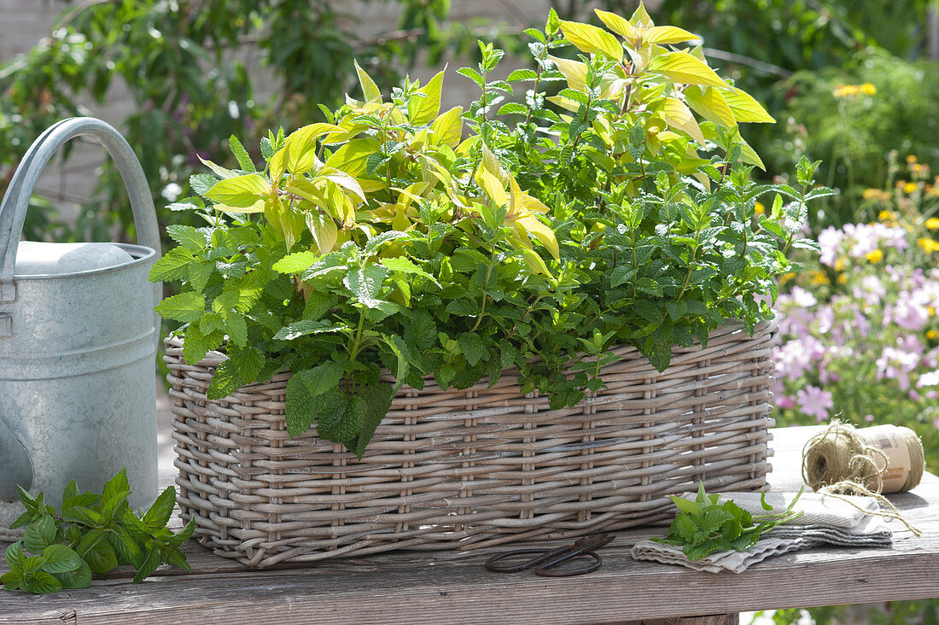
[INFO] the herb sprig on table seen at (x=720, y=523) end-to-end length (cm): 13.3
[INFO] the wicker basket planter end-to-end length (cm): 53.5
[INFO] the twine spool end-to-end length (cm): 12.6
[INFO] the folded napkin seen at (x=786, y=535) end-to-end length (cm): 23.2
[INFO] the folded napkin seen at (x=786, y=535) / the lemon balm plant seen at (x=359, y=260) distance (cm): 47.5
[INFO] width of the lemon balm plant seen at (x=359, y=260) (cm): 33.2
